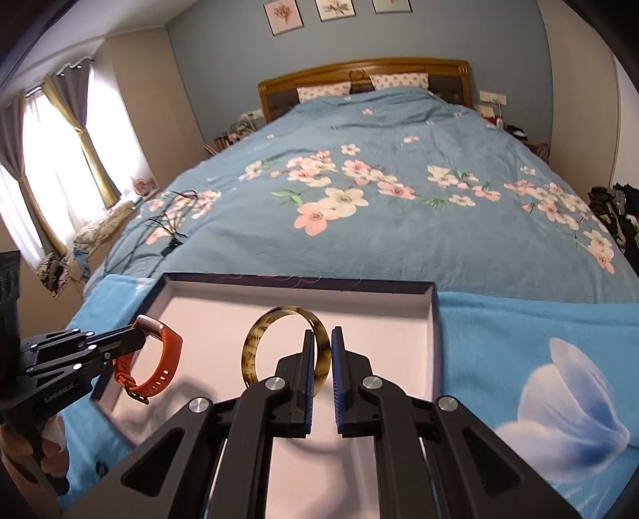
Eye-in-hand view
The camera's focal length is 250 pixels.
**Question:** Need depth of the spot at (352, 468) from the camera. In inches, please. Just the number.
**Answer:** 4.6

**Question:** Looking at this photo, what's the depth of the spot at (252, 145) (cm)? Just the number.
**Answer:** 111.3

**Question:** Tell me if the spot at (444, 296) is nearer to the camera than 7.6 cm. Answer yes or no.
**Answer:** No

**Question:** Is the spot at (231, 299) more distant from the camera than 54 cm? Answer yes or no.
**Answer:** No

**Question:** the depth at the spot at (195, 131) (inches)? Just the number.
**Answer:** 84.4

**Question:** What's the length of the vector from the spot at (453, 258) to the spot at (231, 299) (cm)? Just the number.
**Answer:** 29.7

